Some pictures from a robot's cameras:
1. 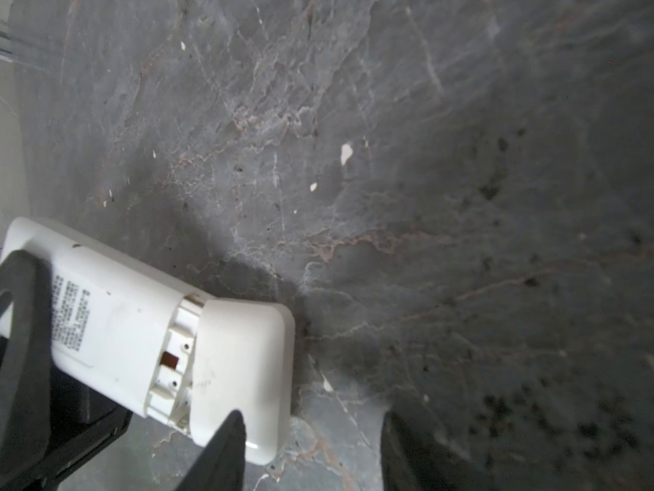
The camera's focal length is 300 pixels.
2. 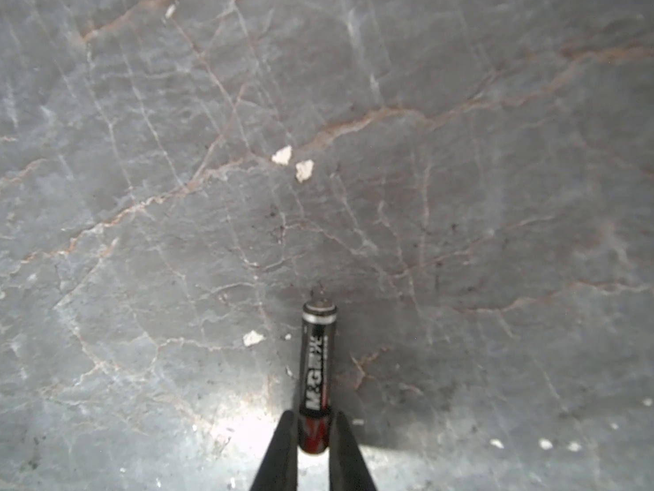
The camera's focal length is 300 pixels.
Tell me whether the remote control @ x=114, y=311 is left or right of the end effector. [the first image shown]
Left

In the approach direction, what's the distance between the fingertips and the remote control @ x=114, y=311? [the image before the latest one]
Approximately 3.8 centimeters

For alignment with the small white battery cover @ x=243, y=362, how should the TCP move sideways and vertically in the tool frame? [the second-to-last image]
Left: 2.4 centimeters / up: 0.8 centimeters

